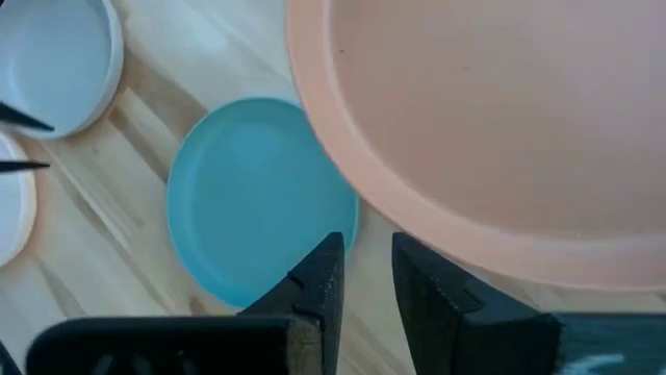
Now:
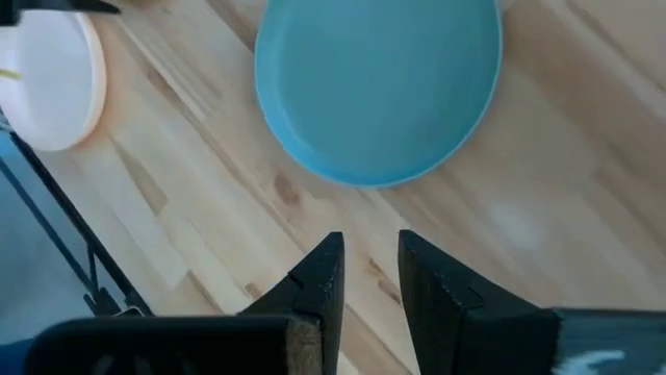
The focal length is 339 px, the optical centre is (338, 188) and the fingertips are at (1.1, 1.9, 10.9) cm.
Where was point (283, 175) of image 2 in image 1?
[198, 300]
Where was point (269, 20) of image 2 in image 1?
[183, 156]
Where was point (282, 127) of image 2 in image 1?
[193, 257]
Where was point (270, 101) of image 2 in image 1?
[179, 227]
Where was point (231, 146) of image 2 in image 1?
[150, 270]
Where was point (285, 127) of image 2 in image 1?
[196, 256]
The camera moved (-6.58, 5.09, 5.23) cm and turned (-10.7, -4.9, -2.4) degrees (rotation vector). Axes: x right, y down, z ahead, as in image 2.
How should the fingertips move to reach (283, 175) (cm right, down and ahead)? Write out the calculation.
In image 1: (198, 300)
Lens distortion: small
Without the rotation = (198, 300) rotated by (10.7, 4.9, 2.4) degrees = (233, 226)
Shift in y = 226 - 175 = 51 px
Pixels from centre = 226 - 188 = 38 px
Depth = (focal length × move down - pixels from centre × move ahead) / shift = (339 × 5.09 - 38 × 5.23) / 51 = (1725.51 - 198.74) / 51 = 1526.77 / 51 = 29.9 cm
Right of the camera = (x - centre x) × depth / focal length = (283 - 338) × 29.9 / 339 = -4.9 cm
Down from the camera = (y - centre y) × depth / focal length = (175 - 188) × 29.9 / 339 = -1.1 cm
Offset = (right, down, depth) - fingertips = (-4.9, -1.1, 29.9) - (1.1, 1.9, 10.9) = (-6.0, -3.0, 19.0) cm
Between the fingers? no
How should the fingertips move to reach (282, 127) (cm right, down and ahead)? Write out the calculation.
In image 1: (193, 257)
Lens distortion: small
Without the rotation = (193, 257) rotated by (10.7, 4.9, 2.4) degrees = (227, 186)
Shift in y = 186 - 127 = 59 px
Pixels from centre = 186 - 188 = -2 px
Depth = (focal length × move down - pixels from centre × move ahead) / shift = (339 × 5.09 - (-2) × 5.23) / 59 = (1725.51 - (-10.46)) / 59 = 1735.97 / 59 = 29.4 cm
Right of the camera = (x - centre x) × depth / focal length = (282 - 338) × 29.4 / 339 = -4.9 cm
Down from the camera = (y - centre y) × depth / focal length = (127 - 188) × 29.4 / 339 = -5.3 cm
Offset = (right, down, depth) - fingertips = (-4.9, -5.3, 29.4) - (1.1, 1.9, 10.9) = (-6.0, -7.2, 18.5) cm
Between the fingers? no
